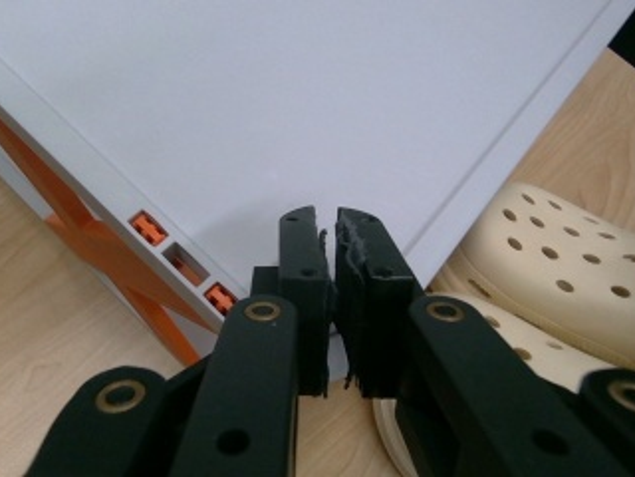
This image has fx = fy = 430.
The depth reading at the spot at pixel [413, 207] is 12.8 cm.
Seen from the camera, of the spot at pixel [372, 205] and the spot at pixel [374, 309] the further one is the spot at pixel [372, 205].
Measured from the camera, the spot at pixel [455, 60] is 15.6 cm away.
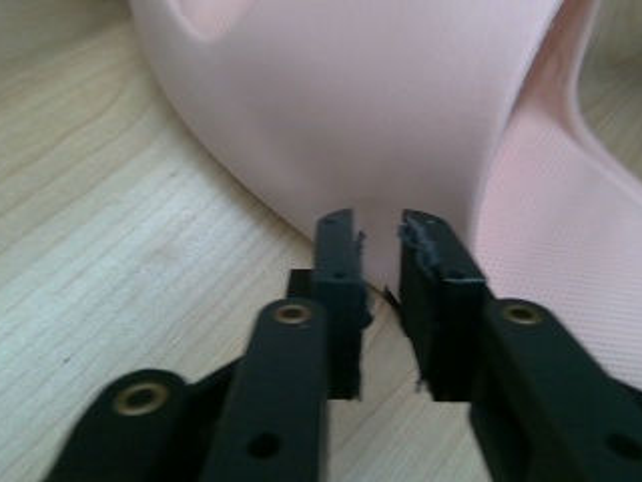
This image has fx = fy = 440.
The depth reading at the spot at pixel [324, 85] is 11.1 cm.
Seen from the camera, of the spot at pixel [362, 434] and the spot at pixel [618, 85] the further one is the spot at pixel [618, 85].
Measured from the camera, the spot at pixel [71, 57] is 15.3 cm away.
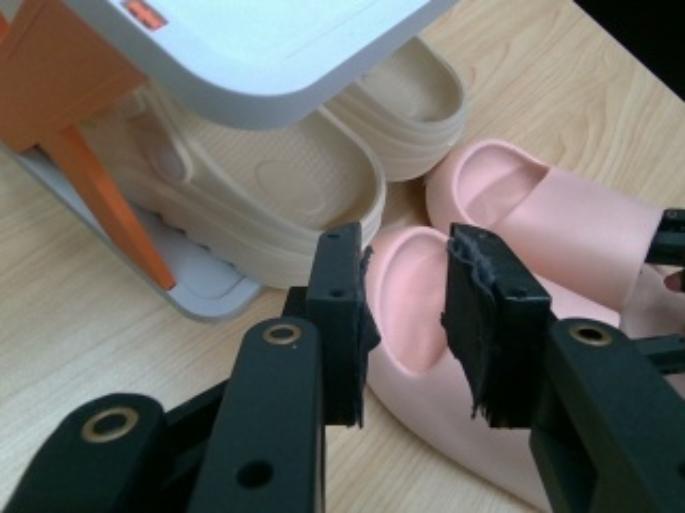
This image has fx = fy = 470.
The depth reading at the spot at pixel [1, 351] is 21.8 cm.
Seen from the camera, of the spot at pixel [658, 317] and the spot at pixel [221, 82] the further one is the spot at pixel [658, 317].
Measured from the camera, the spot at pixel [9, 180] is 25.3 cm away.
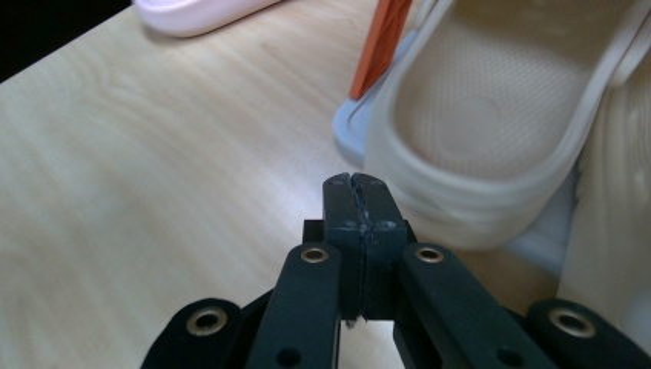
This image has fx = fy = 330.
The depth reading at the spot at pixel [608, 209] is 15.7 cm.
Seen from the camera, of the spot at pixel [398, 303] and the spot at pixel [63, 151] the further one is the spot at pixel [63, 151].
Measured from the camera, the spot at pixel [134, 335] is 16.6 cm away.
